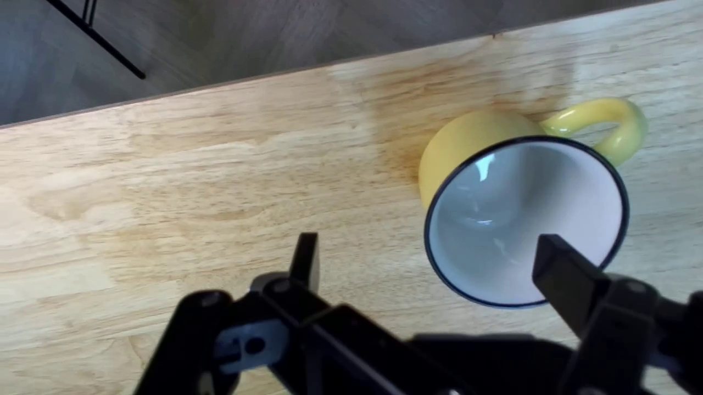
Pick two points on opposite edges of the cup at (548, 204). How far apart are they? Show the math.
True size ≈ 9.2 cm
Edges: (426, 215), (626, 197)
Size in pixels = √((626 - 426)² + (215 - 197)²) = 201 px
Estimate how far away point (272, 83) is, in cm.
25.7
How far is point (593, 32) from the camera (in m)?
0.238
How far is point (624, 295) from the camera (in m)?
0.110
